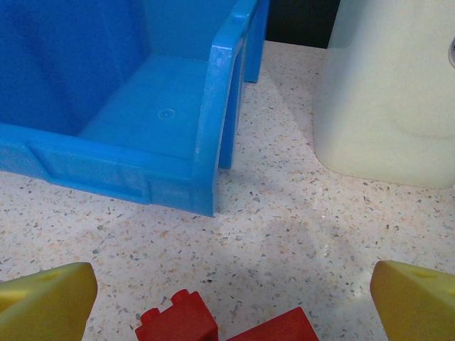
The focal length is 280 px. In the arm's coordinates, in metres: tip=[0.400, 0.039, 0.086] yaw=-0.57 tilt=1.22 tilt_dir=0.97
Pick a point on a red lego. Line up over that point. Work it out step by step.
Red lego: at (187, 321)
Where the gripper would land: (223, 334)
Error right in the image ≈ -0.018 m
Error up in the image ≈ -0.002 m
Image right, in the arm's axes = (cos(yaw), sin(yaw)) = (cos(-0.57), sin(-0.57)) = (0.842, -0.540)
Image up, in the arm's axes = (-sin(yaw), cos(yaw)) = (0.540, 0.842)
Move = error right · image right + error up · image up = -0.018 · (0.842, -0.540) + (-0.002) · (0.540, 0.842) = (-0.016, 0.008) m
Target = tip + move = (0.400, 0.039) + (-0.016, 0.008) = (0.384, 0.047) m
Distance to move = √((-0.016)² + 0.008²) = 0.018 m
Lined up before the move (within 0.02 m)? 0.018 < 0.02, so yes
